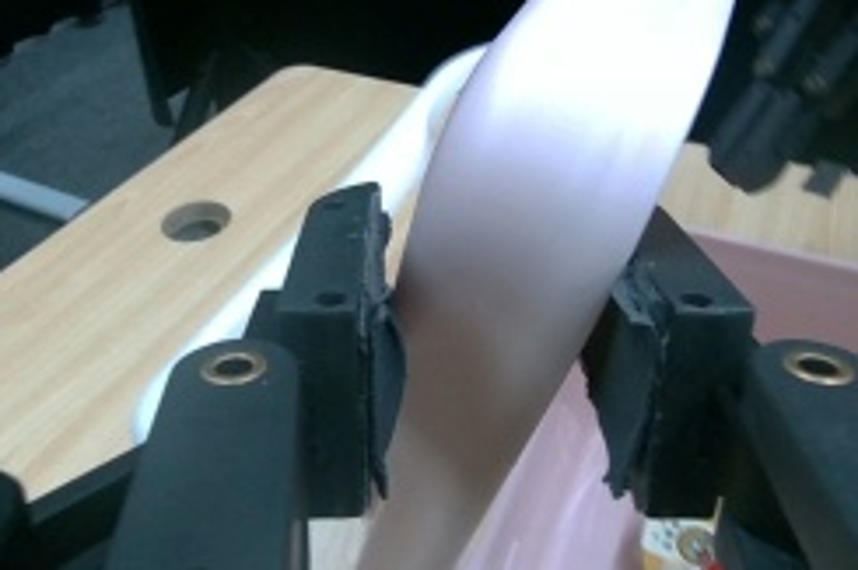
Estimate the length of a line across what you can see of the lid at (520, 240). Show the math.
Physical size ≈ 2.6 cm
Edges: (420, 196), (612, 282)
Apparent size = sqrt((612 - 420)^2 + (282 - 196)^2) = 210 px
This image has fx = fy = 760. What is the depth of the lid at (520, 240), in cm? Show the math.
Depth = focal length * physical size / apparent size = 760 * 2.6 / 210 = 9.4 cm
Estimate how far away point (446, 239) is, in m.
0.094
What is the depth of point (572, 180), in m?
0.088
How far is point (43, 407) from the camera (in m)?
0.416
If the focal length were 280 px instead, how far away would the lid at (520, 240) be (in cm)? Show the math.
Depth = focal length * physical size / apparent size = 280 * 2.6 / 210 = 3.5 cm
